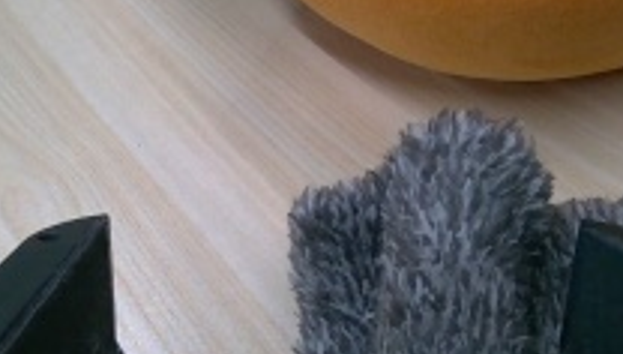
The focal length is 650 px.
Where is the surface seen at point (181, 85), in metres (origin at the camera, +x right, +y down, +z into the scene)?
(-0.040, -0.028, 0.201)

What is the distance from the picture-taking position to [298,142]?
0.181 metres

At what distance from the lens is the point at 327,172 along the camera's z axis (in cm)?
17.4

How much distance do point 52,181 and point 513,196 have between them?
12.9 cm

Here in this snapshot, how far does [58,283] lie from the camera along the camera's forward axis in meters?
0.074

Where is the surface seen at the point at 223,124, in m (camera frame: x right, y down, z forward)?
(-0.026, -0.015, 0.188)

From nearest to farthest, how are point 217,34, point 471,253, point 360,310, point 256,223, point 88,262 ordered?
point 88,262
point 471,253
point 360,310
point 256,223
point 217,34

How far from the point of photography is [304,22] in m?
0.210

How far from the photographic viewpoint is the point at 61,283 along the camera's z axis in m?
0.075

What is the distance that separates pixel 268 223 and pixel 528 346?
7.6 cm

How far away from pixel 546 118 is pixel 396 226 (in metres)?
0.079

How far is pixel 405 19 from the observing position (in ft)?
0.504

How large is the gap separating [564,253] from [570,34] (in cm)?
5.4

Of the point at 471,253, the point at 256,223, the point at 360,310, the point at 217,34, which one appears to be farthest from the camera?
the point at 217,34

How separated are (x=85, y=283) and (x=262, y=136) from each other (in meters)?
0.106

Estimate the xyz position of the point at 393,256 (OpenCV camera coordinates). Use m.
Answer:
(0.014, 0.014, 0.113)

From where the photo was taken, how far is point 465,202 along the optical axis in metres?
0.113

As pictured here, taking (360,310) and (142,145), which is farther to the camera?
(142,145)

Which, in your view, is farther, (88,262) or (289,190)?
(289,190)

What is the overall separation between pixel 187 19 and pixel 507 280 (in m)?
0.149

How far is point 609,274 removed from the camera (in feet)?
0.265

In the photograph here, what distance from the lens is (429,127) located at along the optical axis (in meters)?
0.126

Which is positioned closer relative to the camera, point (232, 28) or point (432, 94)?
point (432, 94)
